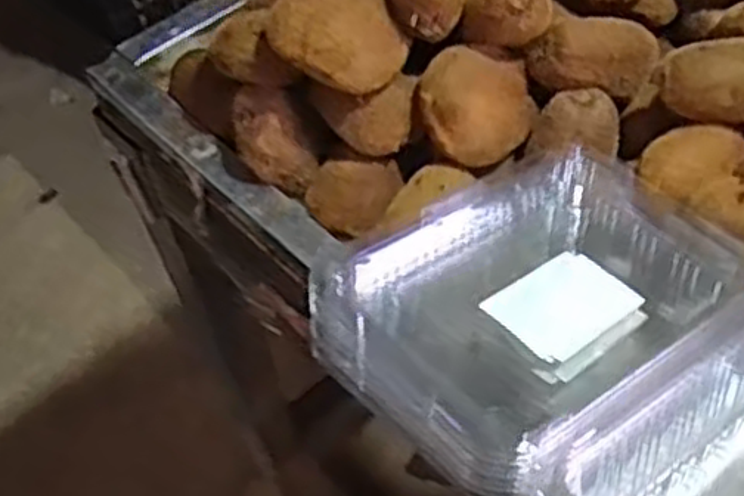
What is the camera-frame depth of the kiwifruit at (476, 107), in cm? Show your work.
Edge pixels: (467, 46), (467, 168)
Physical size across the line of sight ≈ 6.5 cm
Size in the image = 168 - 46 = 122 px
Focal length ≈ 940 px
Depth = focal length * physical size / size in the image = 940 * 6.5 / 122 = 50.1 cm
